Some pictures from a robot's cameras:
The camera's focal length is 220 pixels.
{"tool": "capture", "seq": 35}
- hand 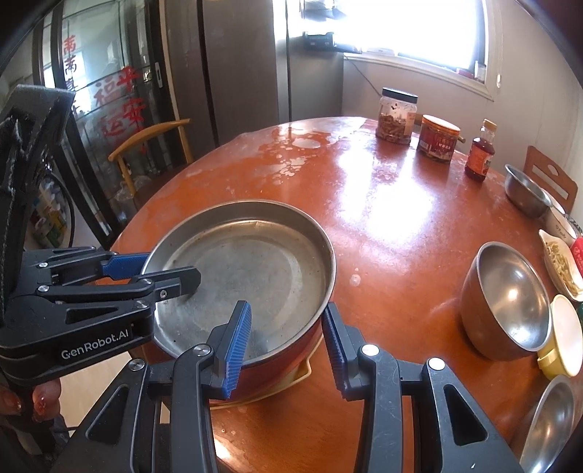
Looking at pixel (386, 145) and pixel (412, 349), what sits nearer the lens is pixel (412, 349).
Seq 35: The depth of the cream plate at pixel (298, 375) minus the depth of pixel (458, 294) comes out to -2.3 in.
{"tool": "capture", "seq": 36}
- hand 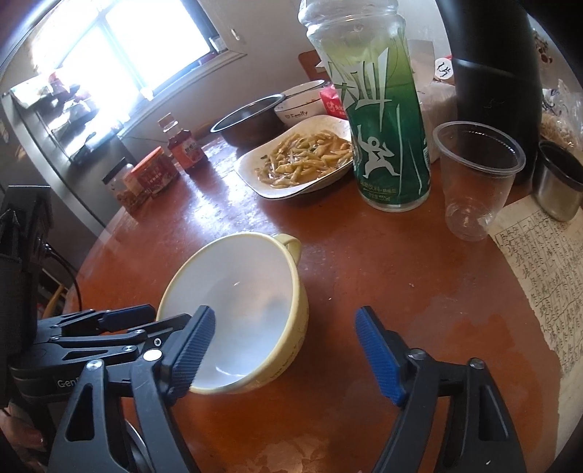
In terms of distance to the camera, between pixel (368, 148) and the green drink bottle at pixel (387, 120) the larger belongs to pixel (368, 148).
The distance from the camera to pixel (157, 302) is 9.0 in.
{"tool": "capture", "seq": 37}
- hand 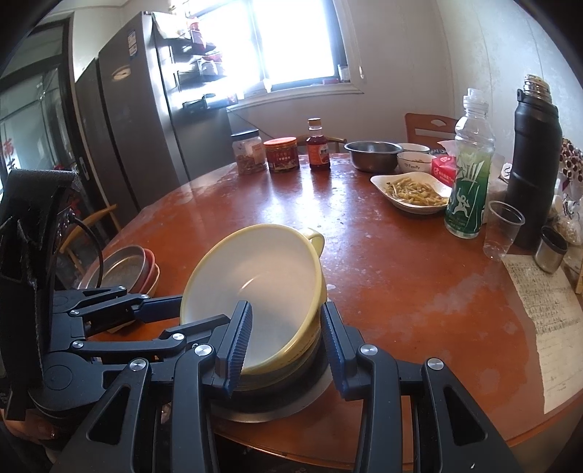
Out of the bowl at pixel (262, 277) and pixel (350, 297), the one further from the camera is pixel (350, 297).
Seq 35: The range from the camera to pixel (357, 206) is 11.3 in.
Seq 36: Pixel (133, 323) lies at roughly 6.4 in from the camera.
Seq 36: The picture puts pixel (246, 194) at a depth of 11.5 in.
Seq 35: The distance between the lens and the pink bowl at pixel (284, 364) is 4.6 in.
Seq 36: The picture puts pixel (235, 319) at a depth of 6.5 in.
